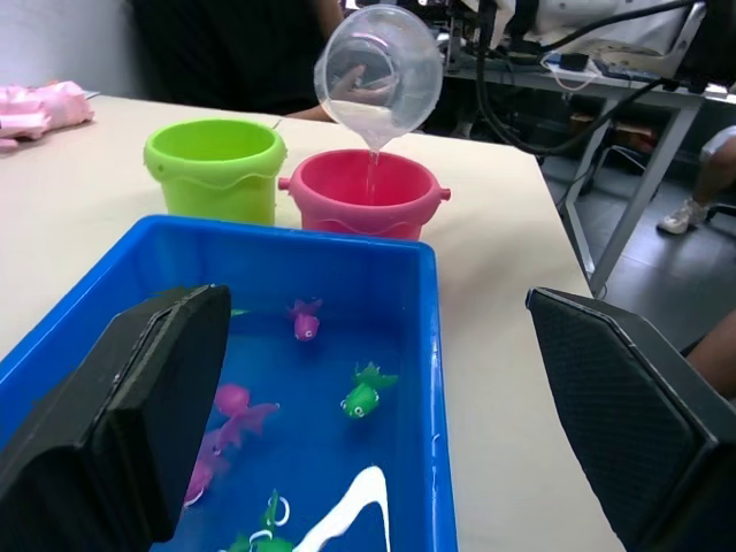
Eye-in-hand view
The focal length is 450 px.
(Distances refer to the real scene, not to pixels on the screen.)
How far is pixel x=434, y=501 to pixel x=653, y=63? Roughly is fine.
The distance separating pixel x=434, y=501 and pixel x=653, y=63 is roughly 33 centimetres.

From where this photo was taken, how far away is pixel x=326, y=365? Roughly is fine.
As far as I can tell, pixel x=326, y=365 is 27 centimetres from the camera.

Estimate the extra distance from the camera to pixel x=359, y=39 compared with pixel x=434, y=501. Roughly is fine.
Along the optical axis, pixel x=359, y=39 is offset behind pixel x=434, y=501 by 17 centimetres.

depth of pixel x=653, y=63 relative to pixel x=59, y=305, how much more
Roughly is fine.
Relative to the camera, pixel x=653, y=63 is deeper than pixel x=59, y=305 by 9 centimetres.

